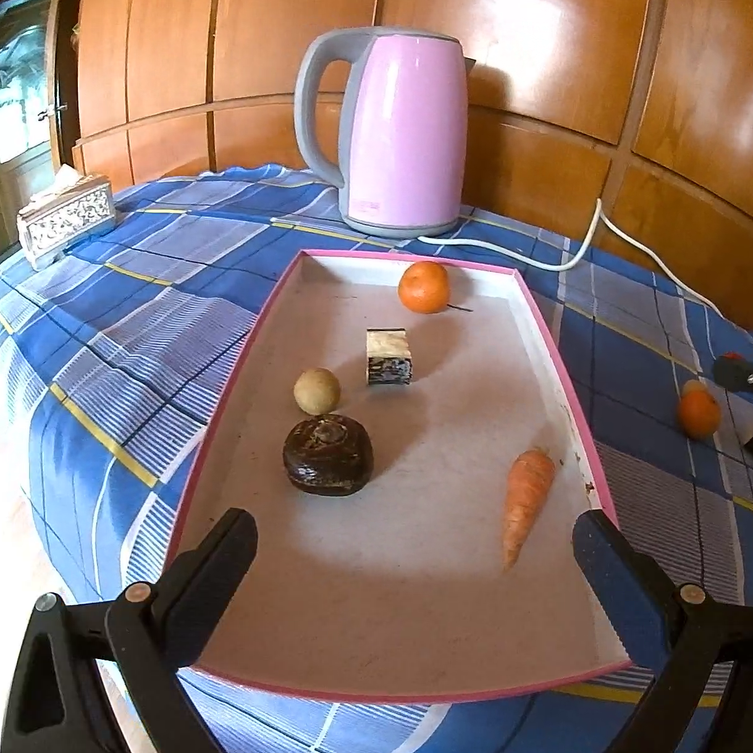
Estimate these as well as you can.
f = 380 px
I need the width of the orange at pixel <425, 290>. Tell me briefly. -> About 37 millimetres across.
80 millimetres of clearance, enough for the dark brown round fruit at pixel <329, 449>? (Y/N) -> Y
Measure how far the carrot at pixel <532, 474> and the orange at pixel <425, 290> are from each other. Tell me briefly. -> About 152 millimetres apart.
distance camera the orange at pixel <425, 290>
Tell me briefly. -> Close to 262 millimetres.
